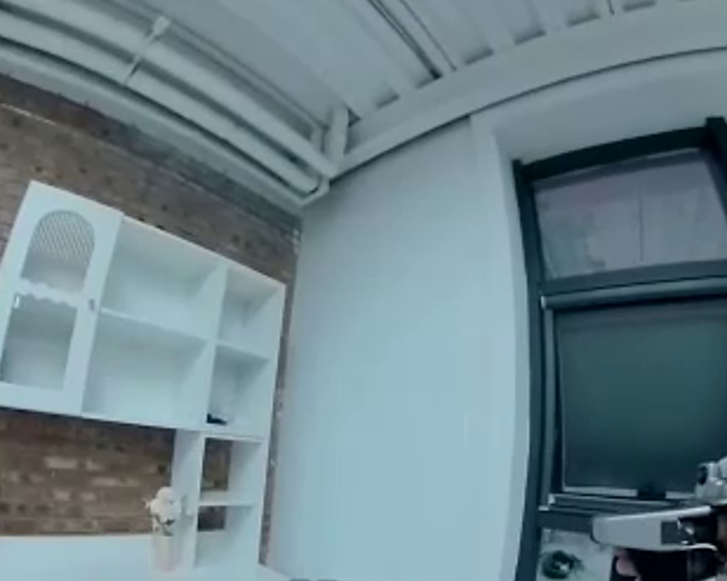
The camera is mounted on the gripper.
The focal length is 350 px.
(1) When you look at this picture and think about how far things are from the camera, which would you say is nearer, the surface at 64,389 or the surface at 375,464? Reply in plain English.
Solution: It looks like the surface at 64,389 is nearer.
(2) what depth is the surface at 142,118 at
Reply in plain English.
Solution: 1.46 m from the camera.
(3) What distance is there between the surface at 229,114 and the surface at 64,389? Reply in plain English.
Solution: Roughly 1.34 m.
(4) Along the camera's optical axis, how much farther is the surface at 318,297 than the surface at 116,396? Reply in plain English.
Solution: 0.82 m farther.
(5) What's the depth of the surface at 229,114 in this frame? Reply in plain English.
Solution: It's 1.56 m away.
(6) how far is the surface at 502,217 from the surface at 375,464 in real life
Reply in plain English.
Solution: ~1.06 m
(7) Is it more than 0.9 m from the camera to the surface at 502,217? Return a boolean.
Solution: True
